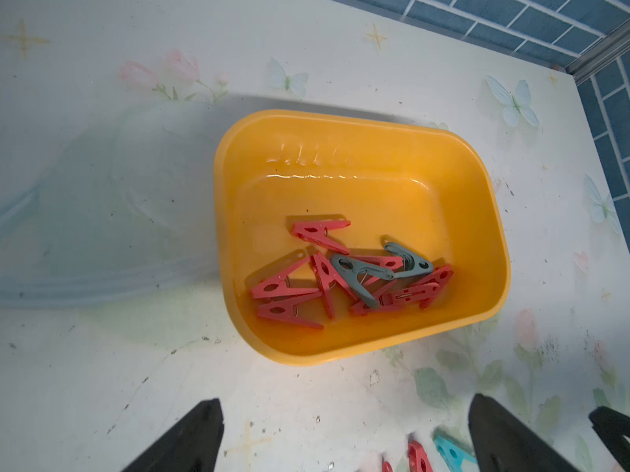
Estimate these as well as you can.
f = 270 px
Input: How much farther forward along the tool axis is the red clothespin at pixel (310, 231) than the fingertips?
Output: About 0.159 meters.
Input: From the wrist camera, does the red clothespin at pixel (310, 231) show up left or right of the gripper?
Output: Looks like left.
